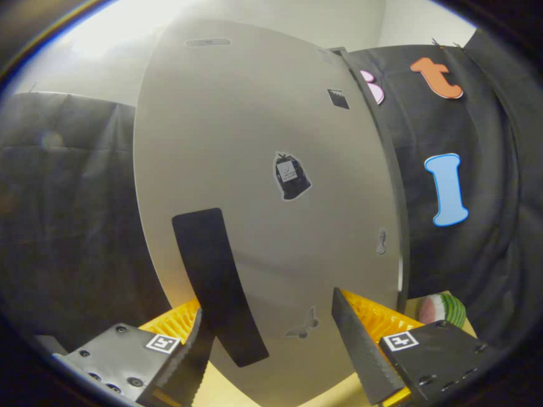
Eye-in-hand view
The surface at [405, 100] to the watermelon-slice toy at [442, 309], how far? Give it in cm. Digits only.

87.6

The surface at [138, 263] to the surface at [412, 119], how far? Give it in cm. Digits only.

127.8

The surface at [442, 297] to the surface at [444, 176], how far? Give it in cm. Digits only.

50.1

The surface at [411, 134] to the surface at [424, 88], how far? Give it in cm. Digits only.

26.1

How much distance separates the camera from the watermelon-slice toy at [442, 309]? Give it in cm. Digits only.

38.4

How much further from the lens than the surface at [442, 297] is the surface at [411, 134]? Give it in cm. Digits only.

15.7

Quick one: the surface at [138, 263] nearer the lens than the surface at [405, 100]? Return a boolean.

False

